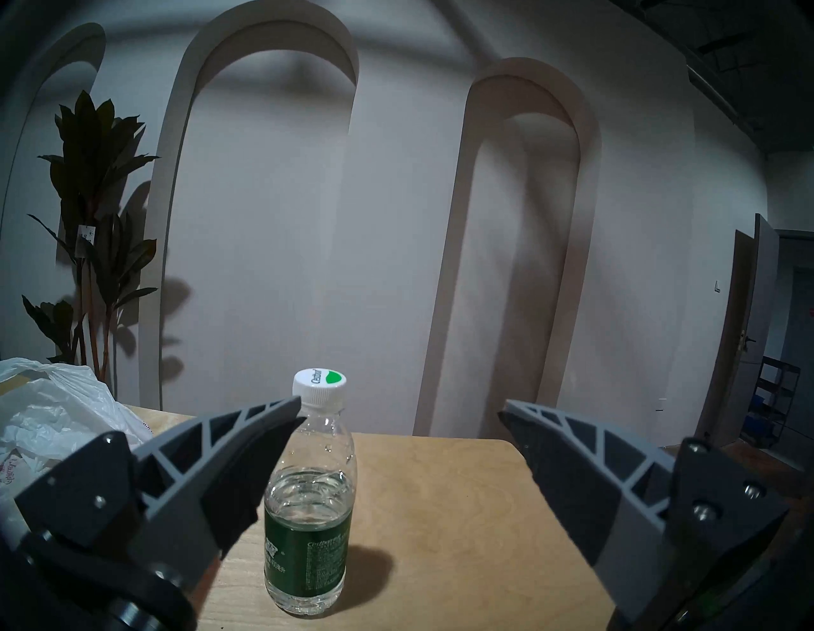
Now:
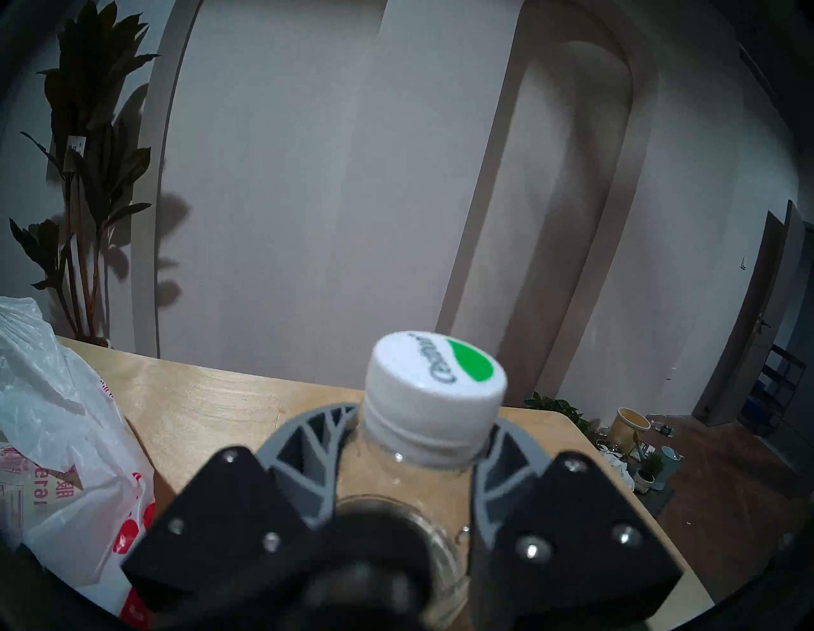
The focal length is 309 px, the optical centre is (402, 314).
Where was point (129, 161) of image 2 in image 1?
[136, 251]
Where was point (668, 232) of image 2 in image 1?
[629, 272]
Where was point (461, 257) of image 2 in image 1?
[439, 318]
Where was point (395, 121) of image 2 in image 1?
[368, 208]
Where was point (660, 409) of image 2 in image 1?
[658, 441]
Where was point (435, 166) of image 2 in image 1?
[405, 242]
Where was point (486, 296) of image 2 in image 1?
[467, 351]
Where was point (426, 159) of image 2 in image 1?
[397, 237]
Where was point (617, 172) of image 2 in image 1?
[573, 226]
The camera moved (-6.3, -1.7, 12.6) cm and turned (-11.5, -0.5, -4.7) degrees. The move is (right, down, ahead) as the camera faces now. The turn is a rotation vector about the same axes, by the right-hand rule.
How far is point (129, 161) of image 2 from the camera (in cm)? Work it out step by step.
Match in image 1: (136, 251)
Lens distortion: too large to triangulate
Estimated depth ≈ 90.3 cm
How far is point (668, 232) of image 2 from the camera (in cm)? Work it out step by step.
Match in image 1: (629, 272)
Lens distortion: too large to triangulate
Estimated depth ≈ 141.4 cm
